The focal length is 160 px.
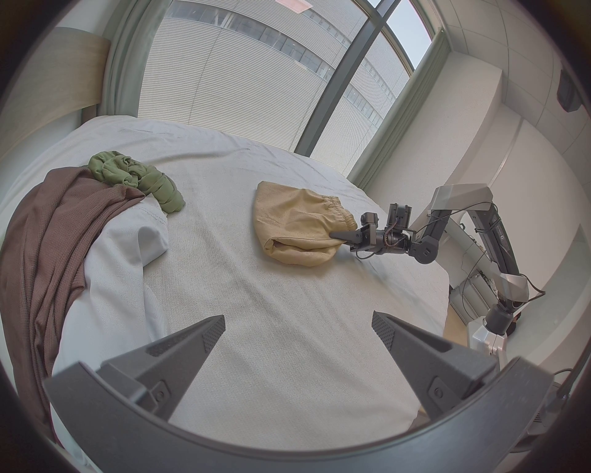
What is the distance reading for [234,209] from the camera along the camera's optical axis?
1.098 feet

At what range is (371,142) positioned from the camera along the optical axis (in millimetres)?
1539

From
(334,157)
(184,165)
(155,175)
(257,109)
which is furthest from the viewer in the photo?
(334,157)

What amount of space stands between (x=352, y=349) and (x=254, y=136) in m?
1.406

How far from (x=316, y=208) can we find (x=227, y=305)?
1.008 feet

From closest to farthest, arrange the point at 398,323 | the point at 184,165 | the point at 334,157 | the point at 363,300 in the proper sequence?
the point at 398,323 < the point at 363,300 < the point at 184,165 < the point at 334,157

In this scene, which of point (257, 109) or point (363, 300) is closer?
point (363, 300)

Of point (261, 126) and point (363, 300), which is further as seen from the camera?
point (261, 126)

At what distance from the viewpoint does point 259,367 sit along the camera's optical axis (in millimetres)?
146

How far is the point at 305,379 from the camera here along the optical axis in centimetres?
15.2

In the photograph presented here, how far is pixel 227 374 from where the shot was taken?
0.127m

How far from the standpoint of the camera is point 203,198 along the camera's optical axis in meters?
0.312

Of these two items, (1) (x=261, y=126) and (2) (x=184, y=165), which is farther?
(1) (x=261, y=126)

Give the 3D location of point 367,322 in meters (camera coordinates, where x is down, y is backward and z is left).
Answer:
(0.161, -0.263, -0.135)

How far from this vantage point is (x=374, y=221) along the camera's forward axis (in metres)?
0.353

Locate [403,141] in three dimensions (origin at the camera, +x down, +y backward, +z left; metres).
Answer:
(-1.181, -1.570, -1.338)

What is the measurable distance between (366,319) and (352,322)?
0.136 feet

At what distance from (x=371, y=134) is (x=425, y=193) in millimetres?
925

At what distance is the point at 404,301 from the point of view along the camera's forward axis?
1.180 ft

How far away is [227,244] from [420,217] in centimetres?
216.5

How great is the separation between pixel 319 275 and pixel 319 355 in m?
0.148

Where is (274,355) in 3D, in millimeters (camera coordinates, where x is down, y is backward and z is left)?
(143, -164, 25)

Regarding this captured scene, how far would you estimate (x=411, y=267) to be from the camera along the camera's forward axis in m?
0.548
